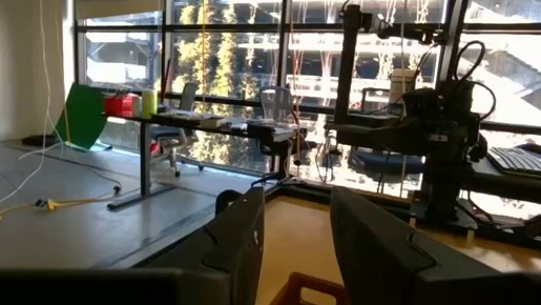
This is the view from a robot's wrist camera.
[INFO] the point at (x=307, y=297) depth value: 0.383 m
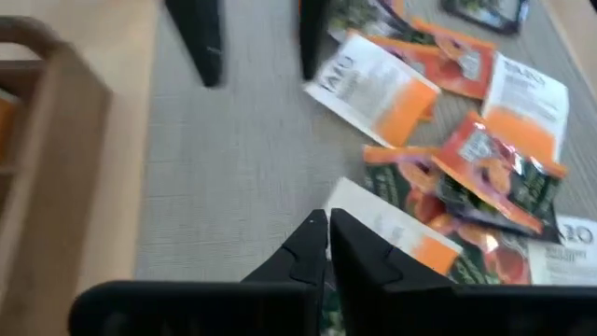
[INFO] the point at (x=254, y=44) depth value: 0.245 m
